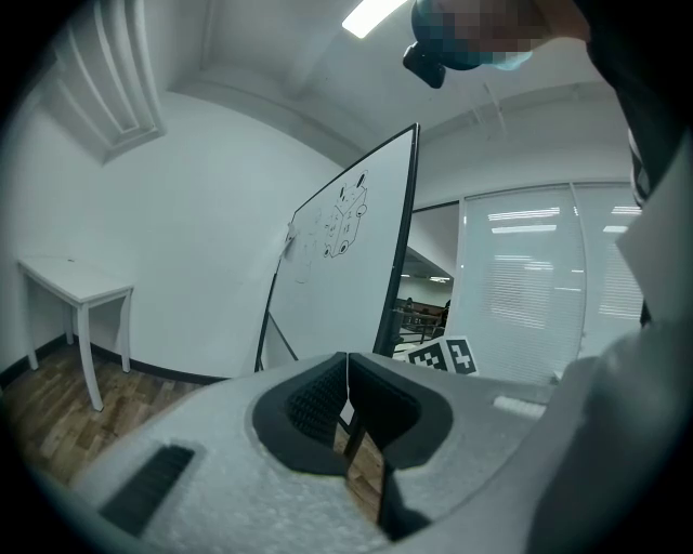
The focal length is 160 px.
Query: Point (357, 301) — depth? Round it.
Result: 41 centimeters
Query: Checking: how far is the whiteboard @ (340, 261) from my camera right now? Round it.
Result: 54 centimeters
